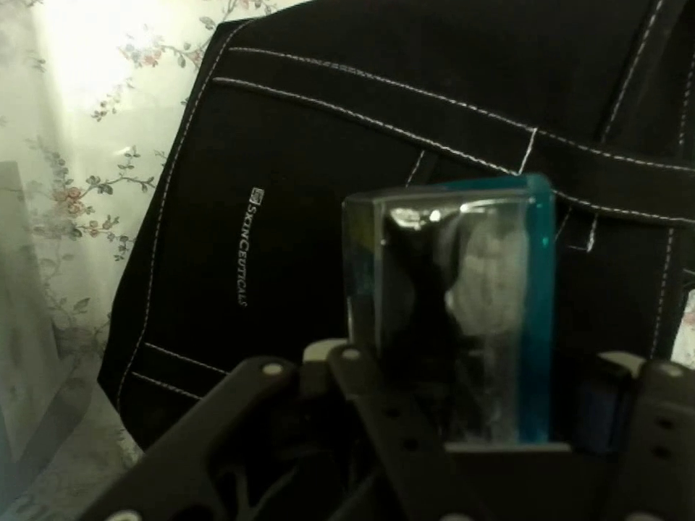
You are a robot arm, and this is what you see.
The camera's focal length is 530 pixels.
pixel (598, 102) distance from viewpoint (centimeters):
24.8
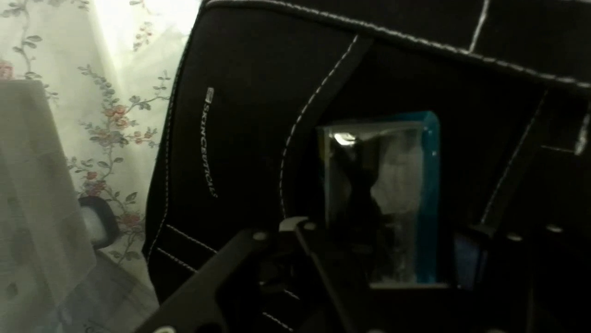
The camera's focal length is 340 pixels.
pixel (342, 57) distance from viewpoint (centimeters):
17.9
